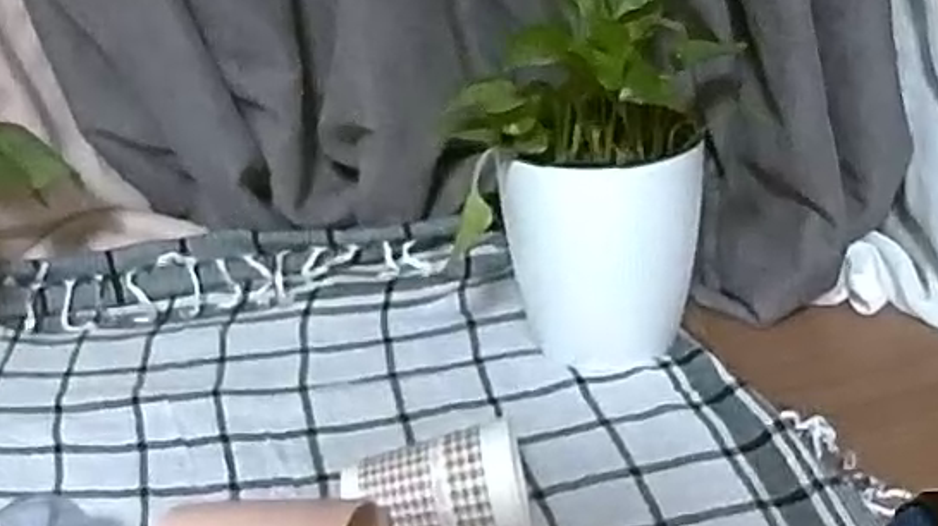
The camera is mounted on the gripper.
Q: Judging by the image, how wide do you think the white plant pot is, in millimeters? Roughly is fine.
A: 121 millimeters
